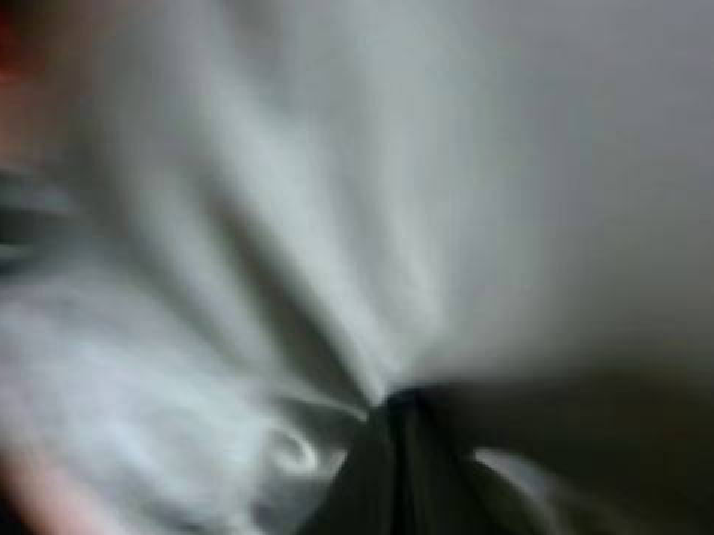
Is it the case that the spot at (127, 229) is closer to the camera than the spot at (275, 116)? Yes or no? No
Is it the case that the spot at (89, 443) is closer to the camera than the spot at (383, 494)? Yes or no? No
